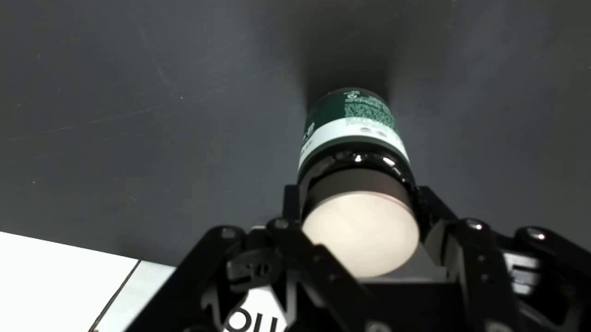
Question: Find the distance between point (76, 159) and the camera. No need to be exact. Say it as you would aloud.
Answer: Three hundred nine millimetres.

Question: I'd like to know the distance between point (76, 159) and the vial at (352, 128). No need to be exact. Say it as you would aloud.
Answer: Two hundred sixty-five millimetres.

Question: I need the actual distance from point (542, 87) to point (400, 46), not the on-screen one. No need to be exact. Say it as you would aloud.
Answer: One hundred ten millimetres.

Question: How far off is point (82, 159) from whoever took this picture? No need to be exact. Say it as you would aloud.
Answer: Three hundred nine millimetres.

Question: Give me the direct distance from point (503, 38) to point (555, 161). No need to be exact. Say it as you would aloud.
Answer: One hundred seventeen millimetres.

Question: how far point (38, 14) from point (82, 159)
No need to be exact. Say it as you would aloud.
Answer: One hundred twenty-one millimetres.

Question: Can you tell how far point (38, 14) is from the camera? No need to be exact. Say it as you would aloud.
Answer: Two hundred forty-seven millimetres.

